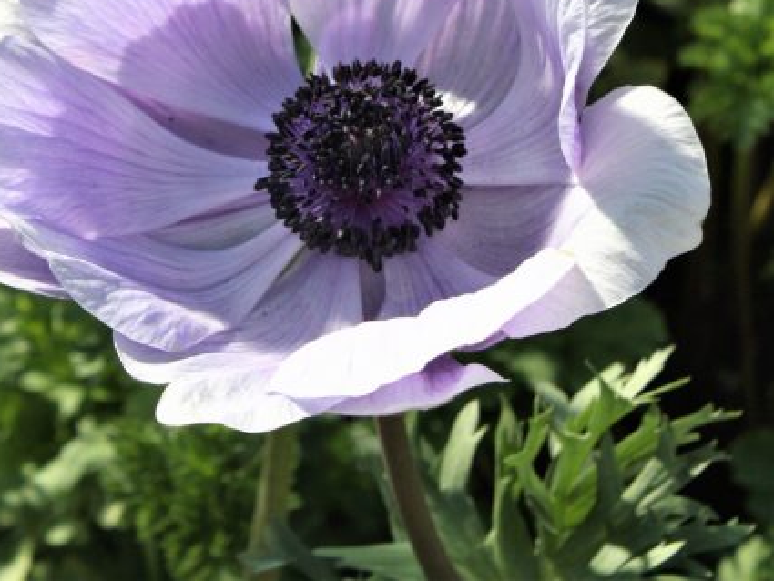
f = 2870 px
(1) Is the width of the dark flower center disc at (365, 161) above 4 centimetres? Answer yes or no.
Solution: No.
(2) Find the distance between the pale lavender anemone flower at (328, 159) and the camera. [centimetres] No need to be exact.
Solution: 30 centimetres.
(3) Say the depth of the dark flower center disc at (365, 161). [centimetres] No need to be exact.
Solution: 30 centimetres.
